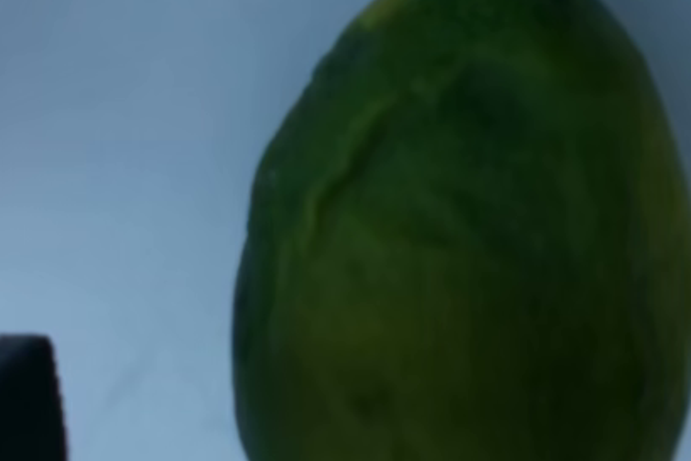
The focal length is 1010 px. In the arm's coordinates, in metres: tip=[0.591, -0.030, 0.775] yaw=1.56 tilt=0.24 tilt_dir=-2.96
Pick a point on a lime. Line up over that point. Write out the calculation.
Lime: pixel (468, 250)
Going straight down, the gripper lands at: (446, 381)
Offset right in the image ≈ 0.003 m
Offset up in the image ≈ 0.016 m
Image right, in the arm's axes = (cos(yaw), sin(yaw)) = (cos(1.56), sin(1.56)) = (0.011, 1.000)
Image up, in the arm's axes = (-sin(yaw), cos(yaw)) = (-1.000, 0.011)
Move = offset right · image right + offset up · image up = 0.003 · (0.011, 1.000) + 0.016 · (-1.000, 0.011) = (-0.016, 0.003) m
Goal = tip + move = (0.591, -0.030) + (-0.016, 0.003) = (0.575, -0.027) m
Length of the move = √((-0.016)² + 0.003²) = 0.016 m
Lined up before the move (within 0.02 m)? 0.016 < 0.02, so yes
